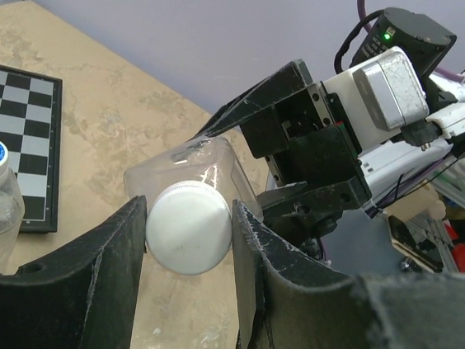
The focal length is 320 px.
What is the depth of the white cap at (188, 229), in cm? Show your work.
Actual span ≈ 3.9 cm
Edges: (188, 181), (188, 274)
Span in pixels = 274 - 181 = 93 px
Depth = focal length · actual span / span in pixels = 320 · 3.9 / 93 = 13.4 cm
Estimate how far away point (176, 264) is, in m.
0.133
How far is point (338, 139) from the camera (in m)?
0.232
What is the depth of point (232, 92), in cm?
78.0
